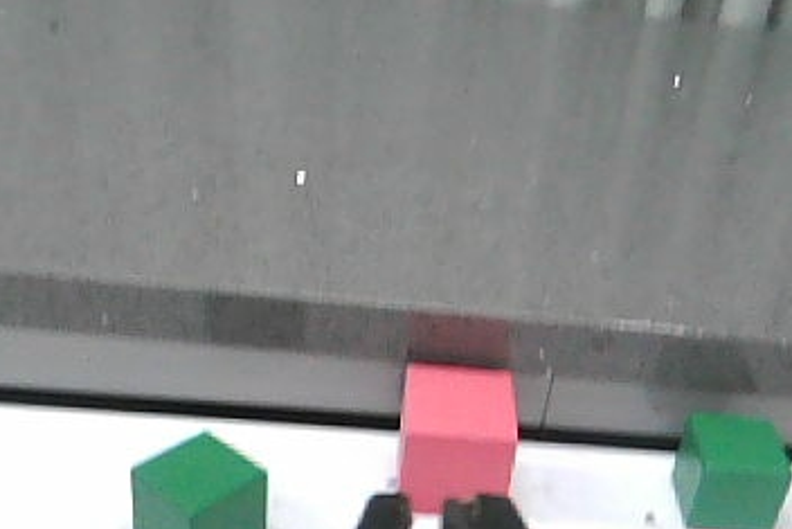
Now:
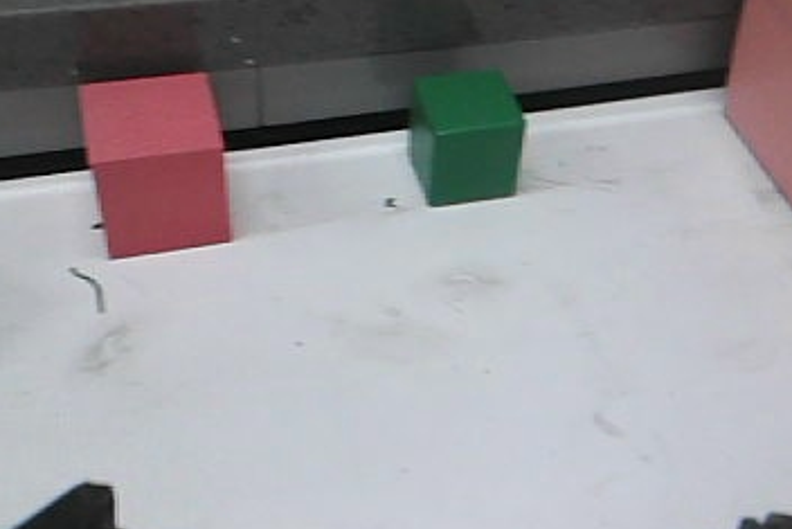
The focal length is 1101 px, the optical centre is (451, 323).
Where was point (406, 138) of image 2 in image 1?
[673, 463]
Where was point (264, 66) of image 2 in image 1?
[560, 378]
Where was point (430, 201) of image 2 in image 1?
[688, 525]
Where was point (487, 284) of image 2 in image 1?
out of view
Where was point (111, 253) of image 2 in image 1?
hidden
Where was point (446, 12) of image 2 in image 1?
[731, 362]
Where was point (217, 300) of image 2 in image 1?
out of view
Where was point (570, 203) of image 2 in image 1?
out of view
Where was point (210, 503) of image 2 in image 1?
out of view
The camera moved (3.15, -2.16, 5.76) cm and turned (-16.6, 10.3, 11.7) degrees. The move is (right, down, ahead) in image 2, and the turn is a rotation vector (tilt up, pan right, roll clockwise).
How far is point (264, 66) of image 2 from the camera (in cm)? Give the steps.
In image 1: (560, 378)
Lens distortion: small
With the camera's turn undone = (560, 378) rotated by (16.6, -10.3, -11.7) degrees = (337, 52)
Disparity in x = 337 − 264 = 73 px
Pixels from centre = 337 − 451 = -114 px
Depth = (focal length × move right − pixels from centre × move ahead) ÷ disparity = (1101 × 3.15 − (-114) × 5.76) ÷ 73 = (3468.15 − (-656.64)) ÷ 73 = 4124.79 ÷ 73 = 56.5 cm
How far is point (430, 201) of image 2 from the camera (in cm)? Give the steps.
In image 1: (688, 525)
Lens distortion: small
With the camera's turn undone = (688, 525) rotated by (16.6, -10.3, -11.7) degrees = (488, 173)
Disparity in x = 488 − 430 = 58 px
Pixels from centre = 488 − 451 = 37 px
Depth = (focal length × move right − pixels from centre × move ahead) ÷ disparity = (1101 × 3.15 − 37 × 5.76) ÷ 58 = (3468.15 − 213.12) ÷ 58 = 3255.03 ÷ 58 = 56.1 cm
